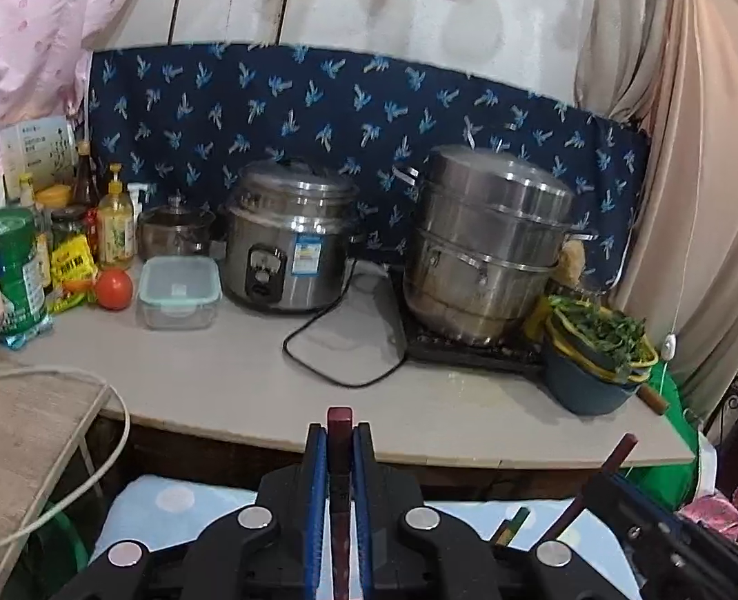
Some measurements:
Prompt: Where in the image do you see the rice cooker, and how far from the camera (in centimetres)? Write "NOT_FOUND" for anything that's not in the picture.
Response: (287, 236), 71.4 cm

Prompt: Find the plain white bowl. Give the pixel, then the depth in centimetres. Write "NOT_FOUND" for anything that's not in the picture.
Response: NOT_FOUND

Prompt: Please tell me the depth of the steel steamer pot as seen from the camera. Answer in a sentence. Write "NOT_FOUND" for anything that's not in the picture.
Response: Looking through the camera, the steel steamer pot is about 65.8 cm away.

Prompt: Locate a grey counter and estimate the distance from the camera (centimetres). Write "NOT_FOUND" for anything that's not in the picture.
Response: (228, 388), 58.3 cm

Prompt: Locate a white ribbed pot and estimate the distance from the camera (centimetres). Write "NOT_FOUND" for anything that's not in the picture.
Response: NOT_FOUND

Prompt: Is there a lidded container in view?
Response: yes

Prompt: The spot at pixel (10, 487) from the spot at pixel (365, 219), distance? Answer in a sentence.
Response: The segment joining the spot at pixel (10, 487) and the spot at pixel (365, 219) has a length of 92.7 cm.

